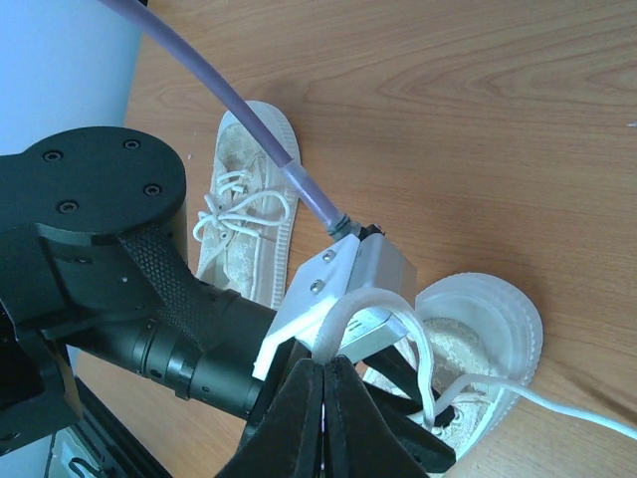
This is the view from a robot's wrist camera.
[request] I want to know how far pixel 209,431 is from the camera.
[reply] That's 46.6 centimeters.
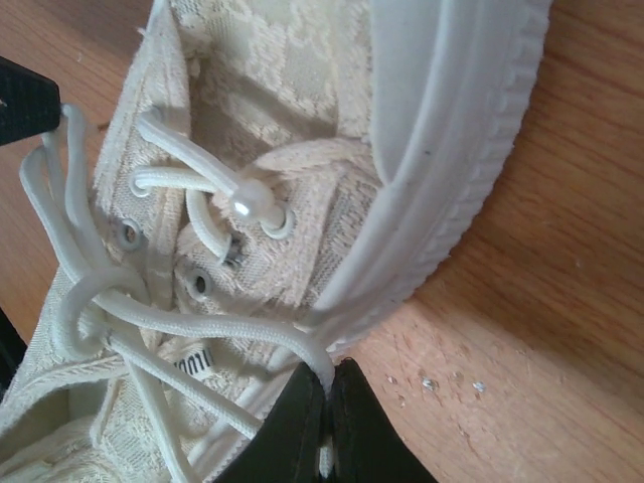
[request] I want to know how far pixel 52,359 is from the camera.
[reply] That's 12.2 centimeters.
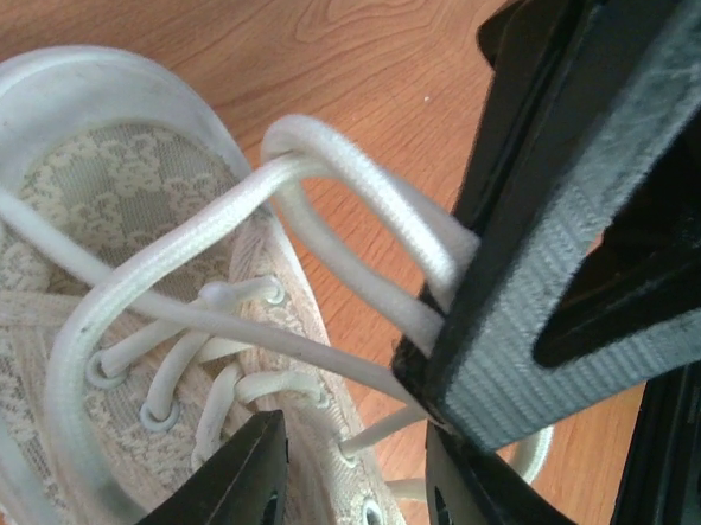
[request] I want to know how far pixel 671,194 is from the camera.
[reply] That's 8.9 centimeters.
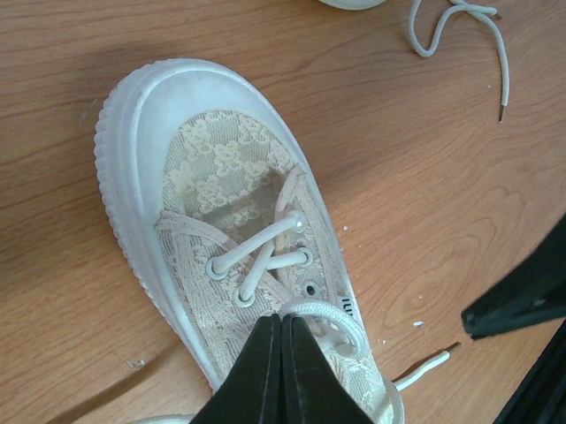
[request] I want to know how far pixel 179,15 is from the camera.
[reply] That's 19.3 centimeters.
